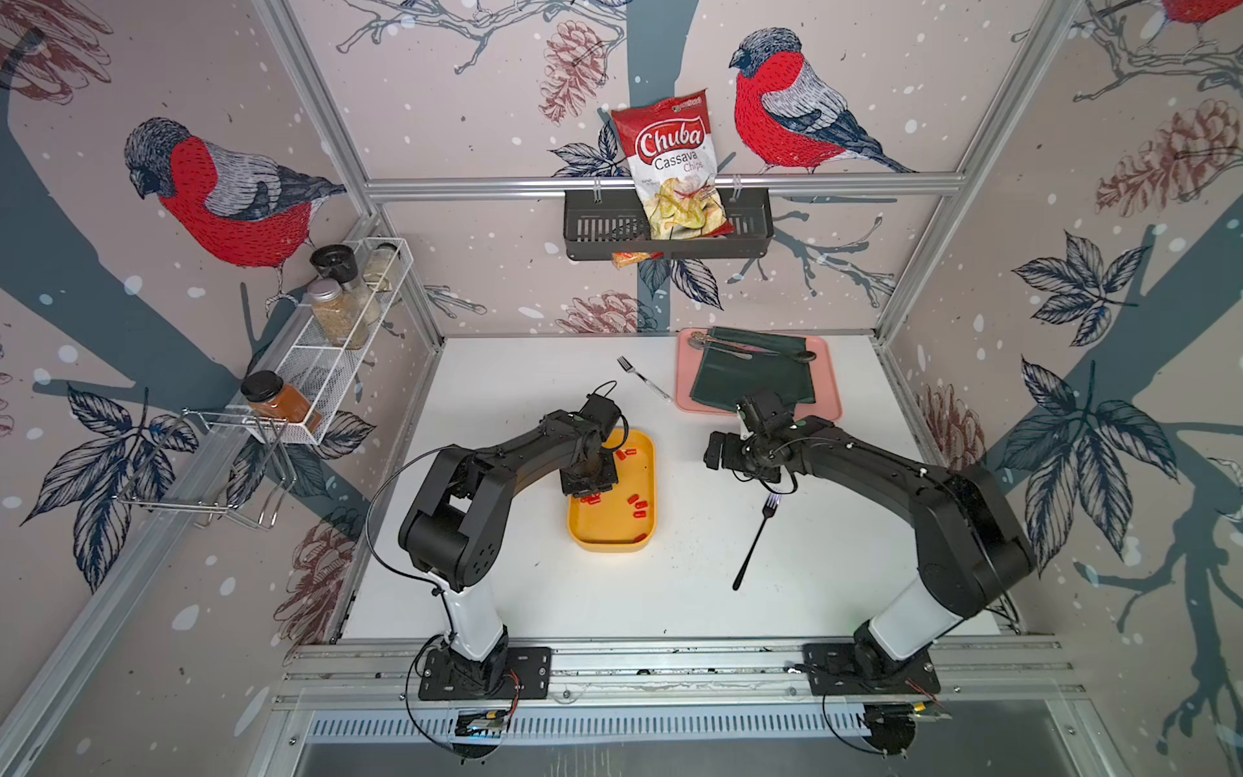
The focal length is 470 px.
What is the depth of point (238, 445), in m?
0.629
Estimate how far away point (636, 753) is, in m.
0.689
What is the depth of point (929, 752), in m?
0.691
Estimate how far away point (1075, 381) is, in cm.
72.8
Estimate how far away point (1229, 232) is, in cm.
53.8
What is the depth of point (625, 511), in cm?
92.3
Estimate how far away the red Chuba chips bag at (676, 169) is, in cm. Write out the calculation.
Opposite edges: (659, 99), (692, 239)
Actual size ≈ 25.0 cm
Size in the image = √((692 − 659)² + (239 − 99)²) = 144 px
Depth = focal length × actual size ÷ size in the image = 470 × 25.0 ÷ 144 = 81.6 cm
